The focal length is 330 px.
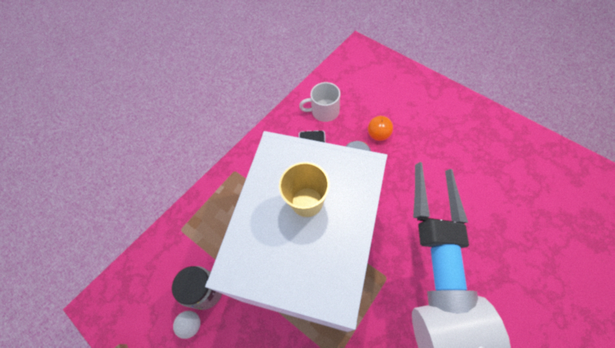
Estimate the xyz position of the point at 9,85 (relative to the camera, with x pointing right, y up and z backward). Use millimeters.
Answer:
(-1934, 571, -2136)

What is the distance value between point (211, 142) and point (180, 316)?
1244mm

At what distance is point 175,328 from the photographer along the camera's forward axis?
717 mm

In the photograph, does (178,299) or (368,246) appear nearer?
(368,246)

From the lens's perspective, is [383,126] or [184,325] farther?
[383,126]

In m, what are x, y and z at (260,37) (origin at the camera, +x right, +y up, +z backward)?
(-0.310, 0.907, -2.187)

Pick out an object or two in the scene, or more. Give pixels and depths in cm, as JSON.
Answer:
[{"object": "cup", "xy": [304, 188], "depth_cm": 61.3}, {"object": "ball", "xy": [186, 324], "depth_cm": 71.5}, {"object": "jar", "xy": [194, 288], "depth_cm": 69.8}, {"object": "mug", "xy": [323, 97], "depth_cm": 101.6}]

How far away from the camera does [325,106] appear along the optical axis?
0.926 metres

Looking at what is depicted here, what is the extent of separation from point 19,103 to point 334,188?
2.399 meters

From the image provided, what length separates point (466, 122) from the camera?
96.0 centimetres

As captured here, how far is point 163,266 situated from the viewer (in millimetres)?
830

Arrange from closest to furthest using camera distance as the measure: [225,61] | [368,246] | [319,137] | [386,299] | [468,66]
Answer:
[368,246] < [386,299] < [319,137] < [468,66] < [225,61]

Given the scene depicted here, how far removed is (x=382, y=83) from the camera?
1.044m

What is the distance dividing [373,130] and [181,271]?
59.6 centimetres

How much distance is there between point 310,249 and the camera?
56.8 centimetres

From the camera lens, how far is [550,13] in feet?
6.940

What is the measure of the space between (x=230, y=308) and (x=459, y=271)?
0.511m

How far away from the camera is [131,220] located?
1.661 meters
